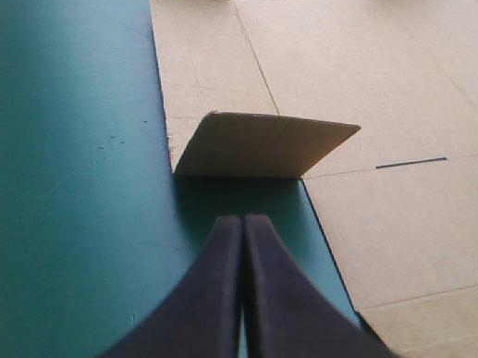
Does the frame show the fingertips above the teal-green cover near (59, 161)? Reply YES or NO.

NO

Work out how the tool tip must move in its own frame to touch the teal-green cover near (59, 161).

13.1 centimetres left, 6.9 centimetres down, 20.3 centimetres forward

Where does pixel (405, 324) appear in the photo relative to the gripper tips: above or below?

below

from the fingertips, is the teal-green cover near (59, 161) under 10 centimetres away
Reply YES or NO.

NO

